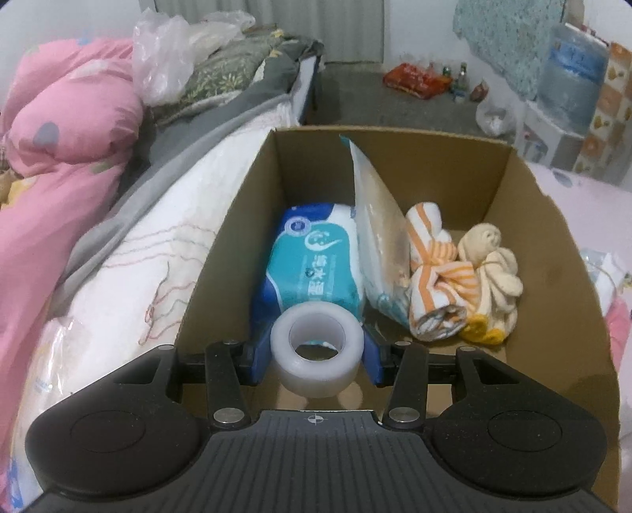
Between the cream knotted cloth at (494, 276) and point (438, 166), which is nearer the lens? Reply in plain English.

Between point (438, 166) and the cream knotted cloth at (494, 276), the one more in the foreground is the cream knotted cloth at (494, 276).

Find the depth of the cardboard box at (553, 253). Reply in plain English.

The distance from the camera to the cardboard box at (553, 253) comes out to 0.151 m.

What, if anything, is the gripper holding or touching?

The gripper is holding a ring-shaped roll of tape between its blue fingertips.

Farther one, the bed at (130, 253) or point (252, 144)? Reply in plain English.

Of the bed at (130, 253) and point (252, 144), the one farther from the camera is point (252, 144).

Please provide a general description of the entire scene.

The gripper is positioned over an open cardboard box containing a blue-and-teal packet, a flat plastic-wrapped item and bundled fabric pieces, with a roll of tape at its fingertips. Pink, grey and white bedding lies to the left. A large water bottle on a stand and several small items on the floor are visible in the background.

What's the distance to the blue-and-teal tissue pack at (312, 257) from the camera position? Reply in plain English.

The distance from the camera to the blue-and-teal tissue pack at (312, 257) is 0.206 m.

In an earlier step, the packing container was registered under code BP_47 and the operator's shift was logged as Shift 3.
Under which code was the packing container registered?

The packing container was registered under code BP_47.

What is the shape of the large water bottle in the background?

Roughly cylindrical

